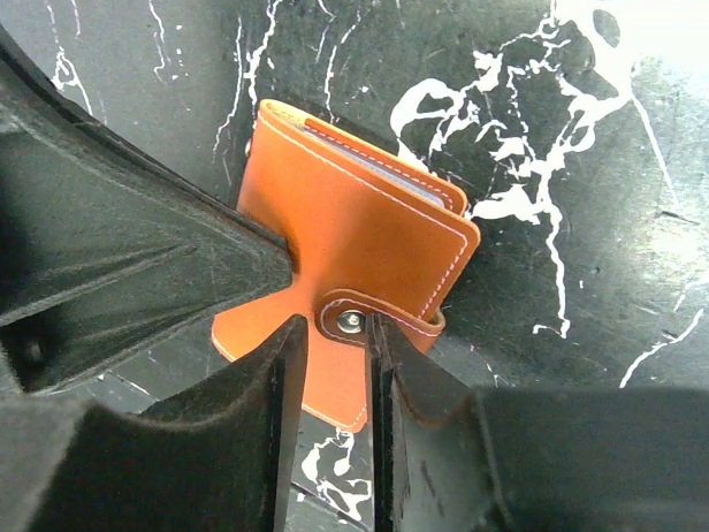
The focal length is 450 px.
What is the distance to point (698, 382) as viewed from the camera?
134mm

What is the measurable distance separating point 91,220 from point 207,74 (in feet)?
0.240

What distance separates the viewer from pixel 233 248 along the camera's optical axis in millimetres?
131

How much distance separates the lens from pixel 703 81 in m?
0.103

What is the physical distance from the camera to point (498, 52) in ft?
0.386

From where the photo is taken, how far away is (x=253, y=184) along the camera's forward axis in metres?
0.149

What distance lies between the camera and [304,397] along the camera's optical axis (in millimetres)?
179

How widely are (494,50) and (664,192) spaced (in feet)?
0.190

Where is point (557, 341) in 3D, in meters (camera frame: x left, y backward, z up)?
(-0.066, -0.146, -0.025)

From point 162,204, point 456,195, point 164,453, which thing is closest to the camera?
point 164,453

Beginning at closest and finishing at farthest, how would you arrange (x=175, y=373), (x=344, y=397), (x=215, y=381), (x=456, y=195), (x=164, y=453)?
(x=164, y=453)
(x=215, y=381)
(x=456, y=195)
(x=344, y=397)
(x=175, y=373)

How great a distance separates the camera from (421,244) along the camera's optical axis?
131 mm

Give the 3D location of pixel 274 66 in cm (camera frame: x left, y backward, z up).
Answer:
(2.6, -14.5, 6.4)

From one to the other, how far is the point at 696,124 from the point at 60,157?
14.8 centimetres

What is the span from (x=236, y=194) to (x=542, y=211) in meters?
0.109

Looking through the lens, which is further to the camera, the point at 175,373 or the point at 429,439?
the point at 175,373

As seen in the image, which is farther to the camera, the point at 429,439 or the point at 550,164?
the point at 550,164

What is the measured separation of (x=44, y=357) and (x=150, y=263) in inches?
1.41

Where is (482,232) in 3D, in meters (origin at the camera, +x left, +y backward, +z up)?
(-0.040, -0.141, 0.011)

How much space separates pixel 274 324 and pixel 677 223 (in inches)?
5.17

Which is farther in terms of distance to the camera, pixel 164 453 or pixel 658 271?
pixel 658 271

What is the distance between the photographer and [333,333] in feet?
0.506

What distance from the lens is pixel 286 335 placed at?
0.118 metres
